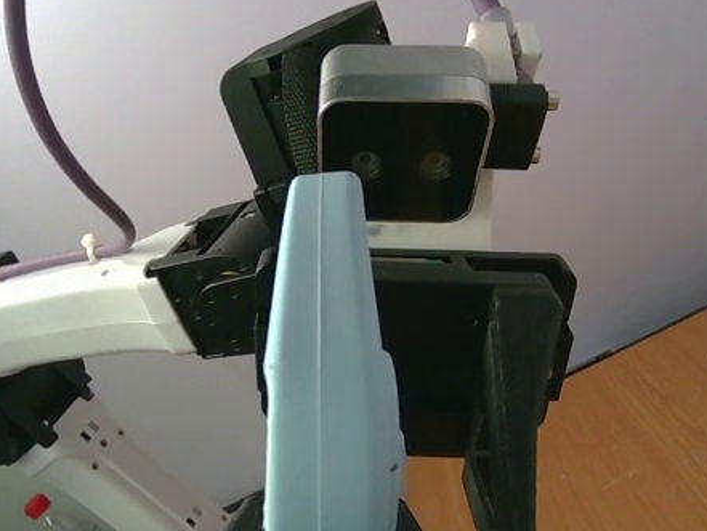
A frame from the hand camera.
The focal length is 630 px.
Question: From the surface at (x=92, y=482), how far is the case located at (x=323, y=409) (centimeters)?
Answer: 44.0 cm or so.

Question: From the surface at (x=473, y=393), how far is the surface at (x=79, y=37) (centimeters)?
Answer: 59.0 cm or so.

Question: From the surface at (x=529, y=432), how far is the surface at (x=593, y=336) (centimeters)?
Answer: 68.4 cm or so.

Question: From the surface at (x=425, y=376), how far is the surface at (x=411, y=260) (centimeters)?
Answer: 3.7 cm or so.

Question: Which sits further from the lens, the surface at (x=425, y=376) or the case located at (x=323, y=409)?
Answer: Farther: the surface at (x=425, y=376)

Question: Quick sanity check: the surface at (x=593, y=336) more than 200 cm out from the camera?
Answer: No

